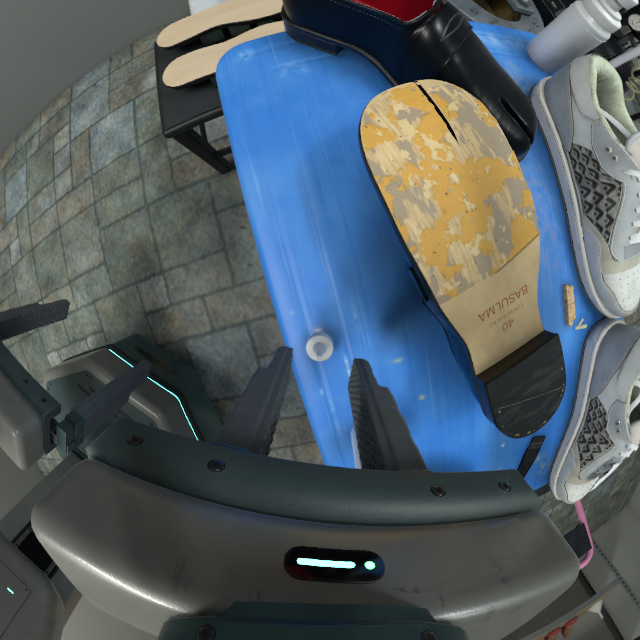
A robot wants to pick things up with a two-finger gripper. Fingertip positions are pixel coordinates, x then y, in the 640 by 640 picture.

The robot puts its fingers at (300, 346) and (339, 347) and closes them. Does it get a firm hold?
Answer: Yes

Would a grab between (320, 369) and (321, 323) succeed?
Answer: Yes

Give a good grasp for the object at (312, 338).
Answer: [[294, 345], [345, 348]]

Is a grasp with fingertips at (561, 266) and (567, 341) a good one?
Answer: No

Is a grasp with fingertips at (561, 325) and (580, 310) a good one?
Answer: No

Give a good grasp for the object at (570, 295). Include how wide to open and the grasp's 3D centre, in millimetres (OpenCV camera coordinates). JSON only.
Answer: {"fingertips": [[557, 314], [576, 299]], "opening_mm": 38, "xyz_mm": [277, -15, 245]}

